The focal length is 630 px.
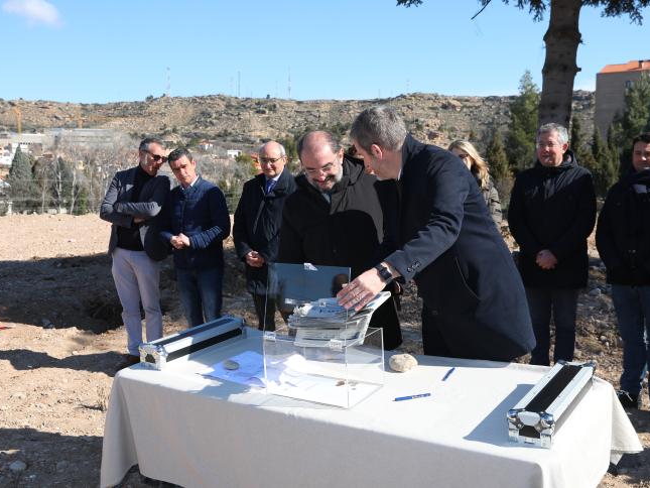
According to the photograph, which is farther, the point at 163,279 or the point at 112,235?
the point at 163,279

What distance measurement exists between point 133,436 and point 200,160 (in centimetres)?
2860

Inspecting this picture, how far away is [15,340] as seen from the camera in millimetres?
6023

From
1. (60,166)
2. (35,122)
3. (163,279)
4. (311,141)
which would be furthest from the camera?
(35,122)

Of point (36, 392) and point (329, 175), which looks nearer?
point (329, 175)

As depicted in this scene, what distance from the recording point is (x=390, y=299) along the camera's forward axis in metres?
2.92

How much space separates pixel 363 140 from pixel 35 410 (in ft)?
10.2

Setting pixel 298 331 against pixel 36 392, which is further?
pixel 36 392

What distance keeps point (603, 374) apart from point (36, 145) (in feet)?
160

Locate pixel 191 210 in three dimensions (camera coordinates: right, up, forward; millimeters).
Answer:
(-962, 244, 4584)

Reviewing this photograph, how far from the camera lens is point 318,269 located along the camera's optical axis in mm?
2412

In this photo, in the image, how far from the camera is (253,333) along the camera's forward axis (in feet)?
10.5

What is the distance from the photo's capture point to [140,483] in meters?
2.95

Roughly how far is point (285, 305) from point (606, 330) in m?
4.15

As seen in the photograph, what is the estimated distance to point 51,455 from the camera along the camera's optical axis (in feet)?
11.5

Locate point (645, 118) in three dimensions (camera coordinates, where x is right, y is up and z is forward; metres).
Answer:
(20.21, 7.91, 39.67)

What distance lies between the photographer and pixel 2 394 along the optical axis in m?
4.54

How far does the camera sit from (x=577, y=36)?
262 inches

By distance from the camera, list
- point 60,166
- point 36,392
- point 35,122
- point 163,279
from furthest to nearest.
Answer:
point 35,122, point 60,166, point 163,279, point 36,392

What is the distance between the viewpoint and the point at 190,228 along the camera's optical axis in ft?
15.1

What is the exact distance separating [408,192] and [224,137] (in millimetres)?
63022

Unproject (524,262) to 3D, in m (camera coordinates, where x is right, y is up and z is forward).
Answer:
(1.28, -0.12, 4.05)

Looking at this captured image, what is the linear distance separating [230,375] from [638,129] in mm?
41844
